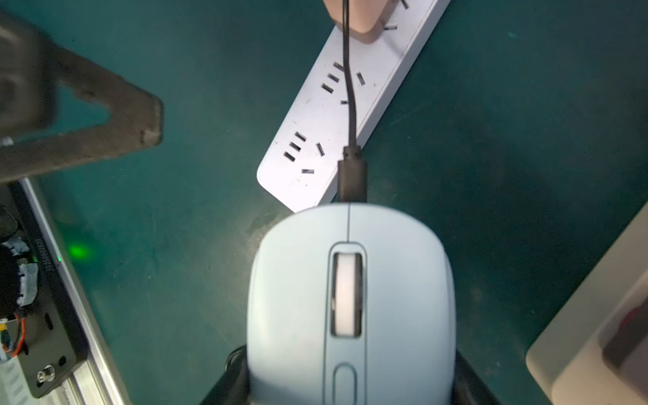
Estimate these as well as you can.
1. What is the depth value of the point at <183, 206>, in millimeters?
220 mm
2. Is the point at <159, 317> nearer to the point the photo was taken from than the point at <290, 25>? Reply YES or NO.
NO
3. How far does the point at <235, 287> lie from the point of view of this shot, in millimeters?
201 mm
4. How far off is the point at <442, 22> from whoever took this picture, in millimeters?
158 mm
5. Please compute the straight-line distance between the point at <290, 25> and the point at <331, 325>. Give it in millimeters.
195 mm
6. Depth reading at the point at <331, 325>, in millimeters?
69 mm
